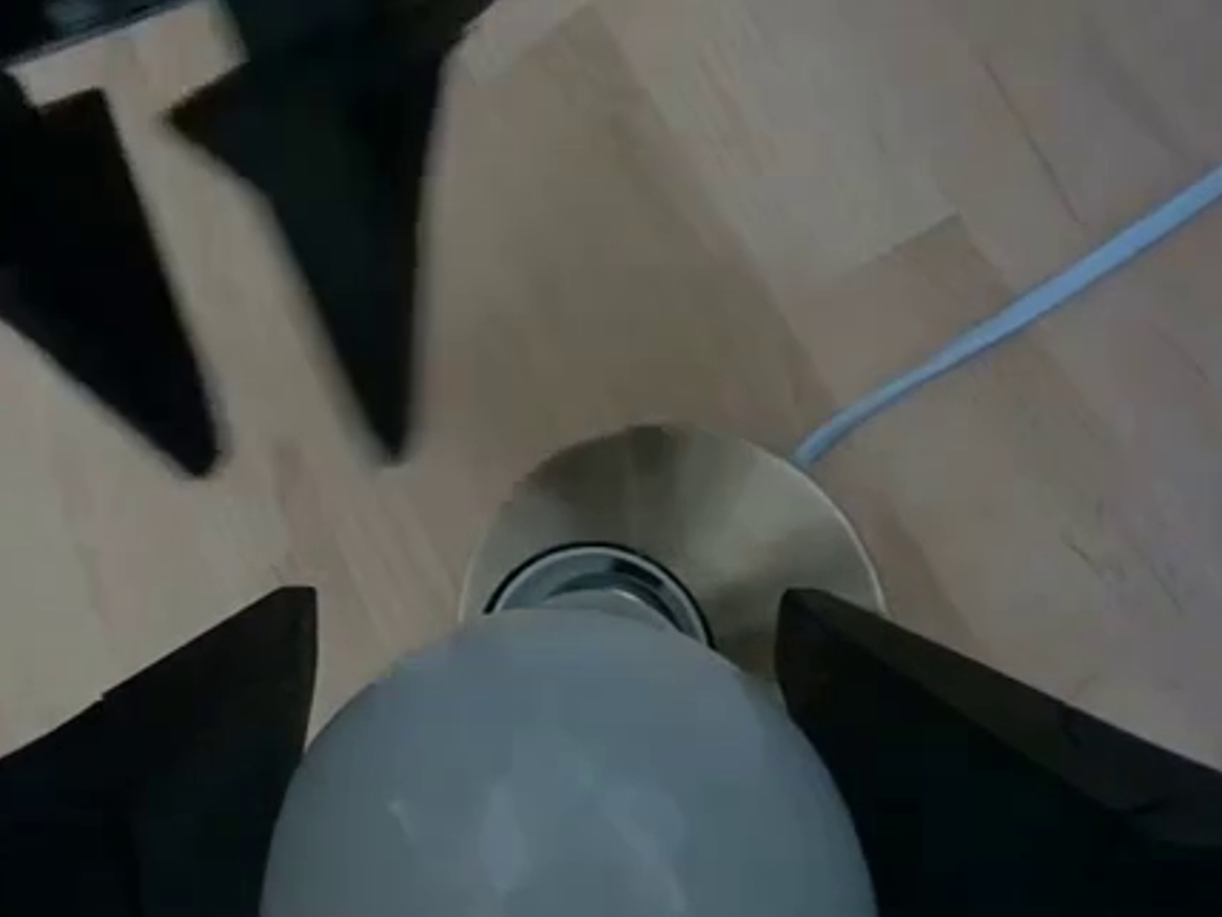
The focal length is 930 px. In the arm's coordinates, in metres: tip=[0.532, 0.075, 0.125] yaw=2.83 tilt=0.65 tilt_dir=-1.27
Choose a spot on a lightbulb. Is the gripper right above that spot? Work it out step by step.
Lightbulb: pixel (568, 801)
Spot straight below the gripper: (559, 628)
Offset right in the image ≈ 0.012 m
Offset up in the image ≈ -0.014 m
Image right, in the arm's axes = (cos(yaw), sin(yaw)) = (cos(2.83), sin(2.83)) = (-0.952, 0.307)
Image up, in the arm's axes = (-sin(yaw), cos(yaw)) = (-0.307, -0.952)
Move = offset right × image right + offset up × image up = 0.012 × (-0.952, 0.307) + (-0.014) × (-0.307, -0.952) = (-0.007, 0.017) m
New position = tip + move = (0.532, 0.075) + (-0.007, 0.017) = (0.525, 0.092) m
Distance to move = √((-0.007)² + 0.017²) = 0.018 m
Lined up (within 0.02 m)? 0.018 < 0.02, so yes
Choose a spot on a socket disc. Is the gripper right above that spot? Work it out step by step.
Socket disc: pixel (673, 519)
Spot straight below the gripper: (559, 628)
Offset right in the image ≈ -0.010 m (measured in the arm's xy plane; from this camera angle, the point appears right of the landing spot)
Offset up in the image ≈ 0.026 m
Image right, in the arm's axes = (cos(yaw), sin(yaw)) = (cos(2.83), sin(2.83)) = (-0.952, 0.307)
Image up, in the arm's axes = (-sin(yaw), cos(yaw)) = (-0.307, -0.952)
Move = offset right × image right + offset up × image up = -0.010 × (-0.952, 0.307) + 0.026 × (-0.307, -0.952) = (0.002, -0.028) m
New position = tip + move = (0.532, 0.075) + (0.002, -0.028) = (0.534, 0.047) m
Distance to move = √(0.002² + (-0.028)²) = 0.028 m
Lined up (within 0.02 m)? 0.028 ≥ 0.02, so no
